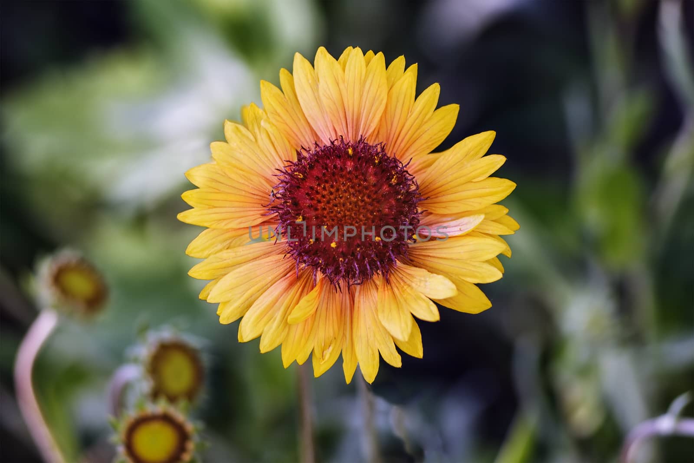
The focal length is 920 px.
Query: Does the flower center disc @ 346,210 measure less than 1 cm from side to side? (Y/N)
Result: N
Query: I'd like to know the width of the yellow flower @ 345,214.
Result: 6.6 cm
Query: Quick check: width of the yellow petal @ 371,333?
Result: 0.6 cm
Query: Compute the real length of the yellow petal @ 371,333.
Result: 1.9 cm
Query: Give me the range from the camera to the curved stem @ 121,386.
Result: 21.7 cm
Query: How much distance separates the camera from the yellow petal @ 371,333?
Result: 17.4 cm
